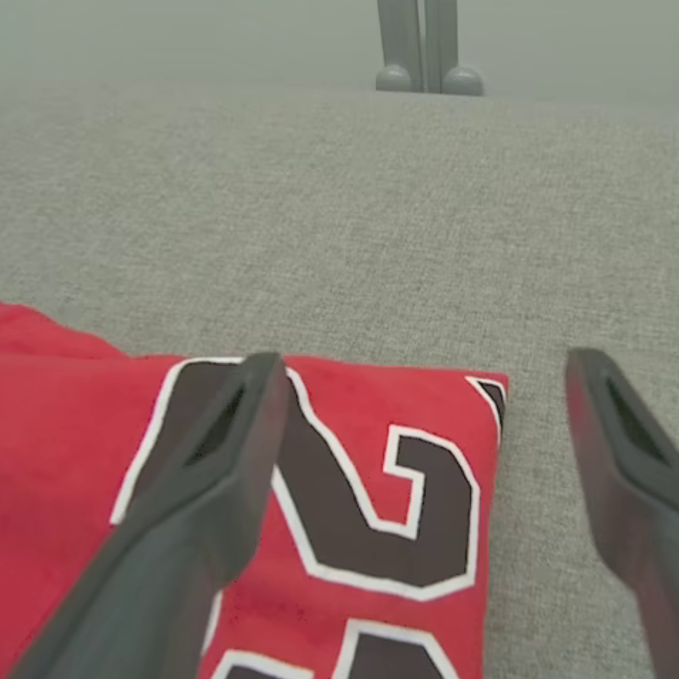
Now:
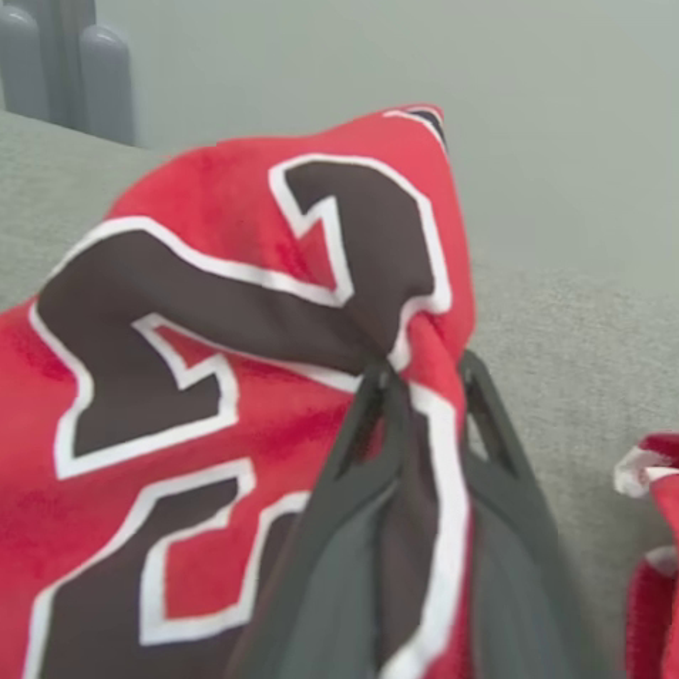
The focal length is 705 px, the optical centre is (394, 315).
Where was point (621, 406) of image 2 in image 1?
out of view
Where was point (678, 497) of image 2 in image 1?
out of view
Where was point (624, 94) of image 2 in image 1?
out of view
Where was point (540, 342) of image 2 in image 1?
out of view
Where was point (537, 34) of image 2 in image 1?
out of view
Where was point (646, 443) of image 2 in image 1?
out of view
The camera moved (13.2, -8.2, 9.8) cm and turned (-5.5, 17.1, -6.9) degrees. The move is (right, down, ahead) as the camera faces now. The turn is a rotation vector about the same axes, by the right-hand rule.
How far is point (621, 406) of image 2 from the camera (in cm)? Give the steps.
In image 1: out of view, so can't triangulate
Depth ~ 25.4 cm
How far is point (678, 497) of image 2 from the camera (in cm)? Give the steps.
In image 1: out of view, so can't triangulate
Depth ~ 17.1 cm
